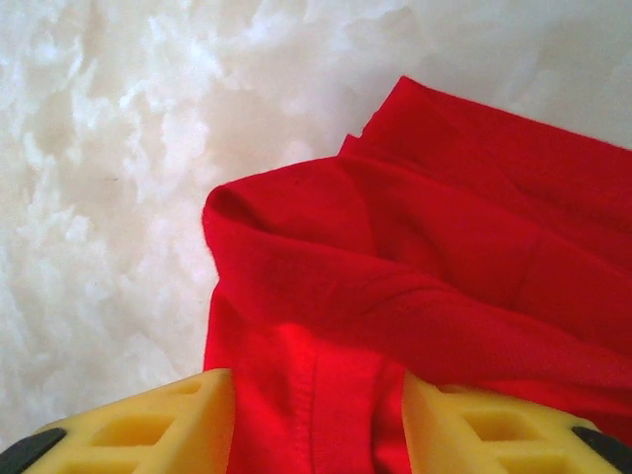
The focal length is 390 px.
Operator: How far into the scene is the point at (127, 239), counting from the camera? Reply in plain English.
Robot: In camera coordinates, the point at (127, 239) has a depth of 19 cm.
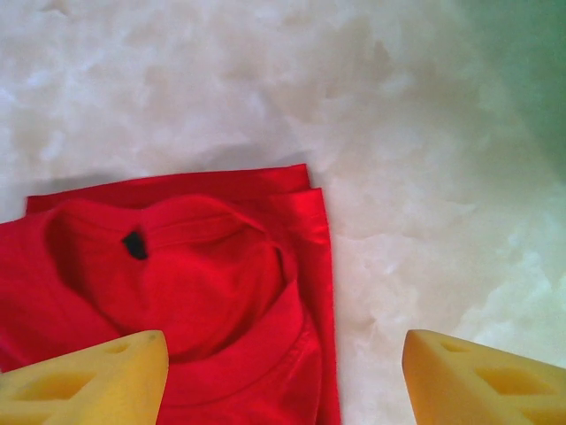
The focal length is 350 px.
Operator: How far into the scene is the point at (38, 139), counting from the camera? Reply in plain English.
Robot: In camera coordinates, the point at (38, 139) has a depth of 25 cm.
